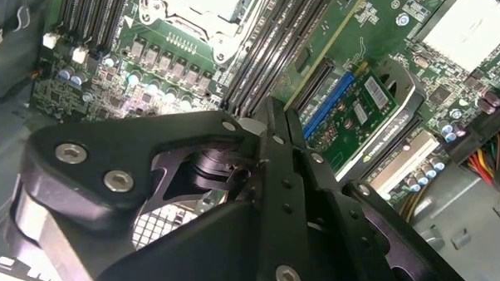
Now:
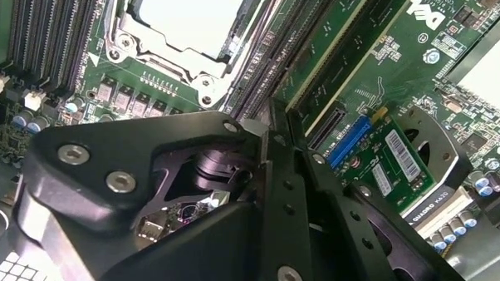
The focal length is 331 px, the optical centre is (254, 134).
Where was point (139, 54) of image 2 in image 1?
[166, 16]
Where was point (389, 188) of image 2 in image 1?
[365, 118]
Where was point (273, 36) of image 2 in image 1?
[275, 3]
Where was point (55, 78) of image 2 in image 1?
[96, 38]
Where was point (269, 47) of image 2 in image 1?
[272, 12]
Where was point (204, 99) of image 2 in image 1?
[218, 56]
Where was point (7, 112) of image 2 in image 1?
[52, 68]
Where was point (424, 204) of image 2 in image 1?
[390, 125]
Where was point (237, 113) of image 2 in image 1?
[244, 69]
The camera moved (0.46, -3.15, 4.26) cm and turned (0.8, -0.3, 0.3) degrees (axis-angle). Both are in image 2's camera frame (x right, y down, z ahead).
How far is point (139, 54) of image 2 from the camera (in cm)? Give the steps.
In image 1: (166, 16)
Lens distortion: small
Without the rotation = (166, 16) rotated by (-0.8, 0.3, -0.3) degrees = (168, 22)
Shift in y = 22 − 54 = -32 px
Pixels from centre = 22 − 134 = -112 px
Depth = (focal length × move down − pixels from centre × move ahead) / shift = (331 × (-3.15) − (-112) × 4.26) / (-32) = (-1042.65 − (-477.12)) / (-32) = -565.53 / (-32) = 17.7 cm
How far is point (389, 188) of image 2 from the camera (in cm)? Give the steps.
In image 1: (365, 118)
Lens distortion: small
Without the rotation = (365, 118) rotated by (-0.8, 0.3, -0.3) degrees = (367, 122)
Shift in y = 122 − 188 = -66 px
Pixels from centre = 122 − 134 = -12 px
Depth = (focal length × move down − pixels from centre × move ahead) / shift = (331 × (-3.15) − (-12) × 4.26) / (-66) = (-1042.65 − (-51.12)) / (-66) = -991.53 / (-66) = 15.0 cm
